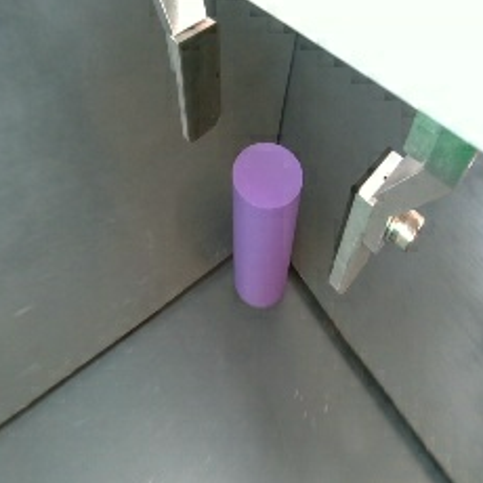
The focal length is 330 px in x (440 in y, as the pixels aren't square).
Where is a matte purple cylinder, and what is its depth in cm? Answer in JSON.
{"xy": [267, 177], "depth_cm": 23.1}
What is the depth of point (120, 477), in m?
0.23
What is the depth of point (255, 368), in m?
0.27
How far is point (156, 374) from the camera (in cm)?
26.8
